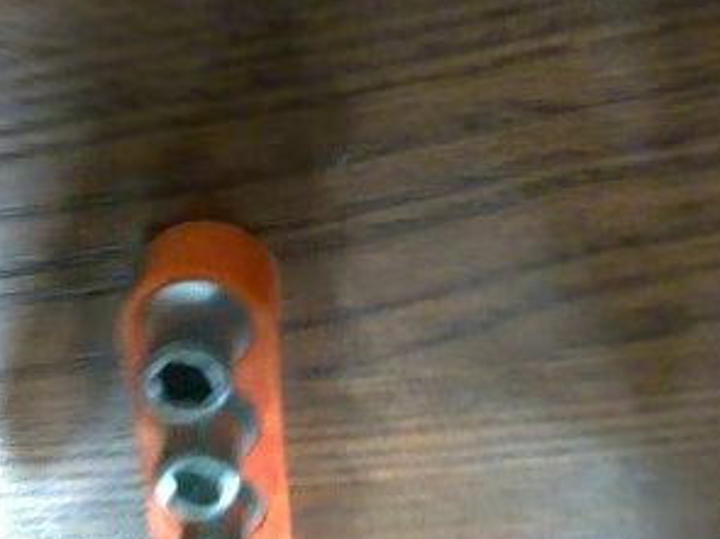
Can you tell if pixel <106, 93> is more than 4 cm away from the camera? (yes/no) yes
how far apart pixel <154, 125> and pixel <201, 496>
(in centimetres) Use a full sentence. A string stretched from pixel <154, 125> to pixel <201, 496> would measure 3.8 cm.
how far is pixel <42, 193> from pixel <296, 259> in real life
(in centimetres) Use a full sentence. The real-world distance between pixel <296, 259> and pixel <42, 193> is approximately 2.9 cm.
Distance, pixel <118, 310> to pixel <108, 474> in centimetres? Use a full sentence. A straight line from pixel <118, 310> to pixel <108, 474> would be 2.6 cm long.
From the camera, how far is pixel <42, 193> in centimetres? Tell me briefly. The image puts pixel <42, 193> at a depth of 8.5 cm.
